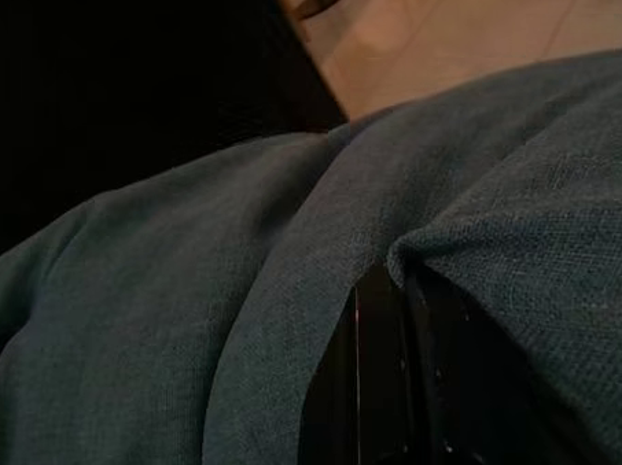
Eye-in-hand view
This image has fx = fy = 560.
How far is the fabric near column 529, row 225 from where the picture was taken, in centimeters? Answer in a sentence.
The fabric near column 529, row 225 sits 8.9 centimeters from the camera.
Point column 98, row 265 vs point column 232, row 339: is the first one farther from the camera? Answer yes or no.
Yes.
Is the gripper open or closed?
It's too dark to tell whether the gripper is open or closed.
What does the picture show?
A dim close-up of draped blue-grey woven cloth, with dark shapes around it and a patch of light brown tiled floor at the top.
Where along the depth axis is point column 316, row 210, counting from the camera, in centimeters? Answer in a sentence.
From the viewpoint of this photo, point column 316, row 210 is 13.4 centimeters away.
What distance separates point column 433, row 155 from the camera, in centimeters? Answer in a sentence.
Along the camera's viewing axis, point column 433, row 155 is 13.6 centimeters out.
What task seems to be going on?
It may be the handling of some cloth, but the exact task isn't clear.
